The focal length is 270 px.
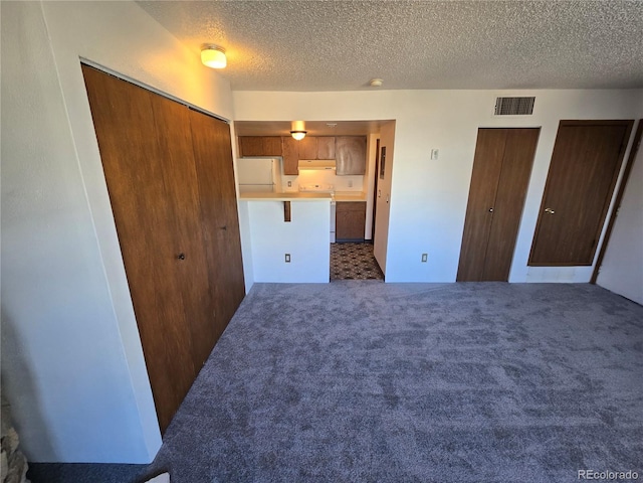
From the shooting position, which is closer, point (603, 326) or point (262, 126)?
point (603, 326)

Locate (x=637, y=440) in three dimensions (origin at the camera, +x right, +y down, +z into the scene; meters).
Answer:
(1.81, 1.14, 1.54)

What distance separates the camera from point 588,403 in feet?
5.82

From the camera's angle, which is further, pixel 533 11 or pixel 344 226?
pixel 344 226

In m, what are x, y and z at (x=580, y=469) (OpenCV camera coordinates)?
(1.34, 1.18, 1.39)

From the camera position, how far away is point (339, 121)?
310 cm

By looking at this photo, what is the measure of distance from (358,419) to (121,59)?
90.4 inches

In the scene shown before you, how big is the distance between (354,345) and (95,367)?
1.76m

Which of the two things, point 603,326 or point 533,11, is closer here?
point 533,11

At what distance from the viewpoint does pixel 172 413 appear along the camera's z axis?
1674 mm

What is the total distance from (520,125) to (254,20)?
3.01 metres

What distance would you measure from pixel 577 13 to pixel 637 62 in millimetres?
1353

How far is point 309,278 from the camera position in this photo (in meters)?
3.57

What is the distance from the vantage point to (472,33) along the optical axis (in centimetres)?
158

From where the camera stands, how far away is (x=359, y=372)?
205 cm

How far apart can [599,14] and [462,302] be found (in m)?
2.50

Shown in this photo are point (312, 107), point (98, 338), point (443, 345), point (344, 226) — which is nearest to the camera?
point (98, 338)

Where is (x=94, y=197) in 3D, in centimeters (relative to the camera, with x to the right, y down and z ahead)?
(-92, -18, 109)

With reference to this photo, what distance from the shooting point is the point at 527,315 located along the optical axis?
2.77 m

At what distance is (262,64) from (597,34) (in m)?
2.16

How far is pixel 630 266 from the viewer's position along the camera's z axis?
10.1 feet

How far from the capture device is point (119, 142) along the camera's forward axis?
48.4 inches

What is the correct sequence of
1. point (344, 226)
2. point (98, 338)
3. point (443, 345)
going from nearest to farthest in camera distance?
point (98, 338) → point (443, 345) → point (344, 226)
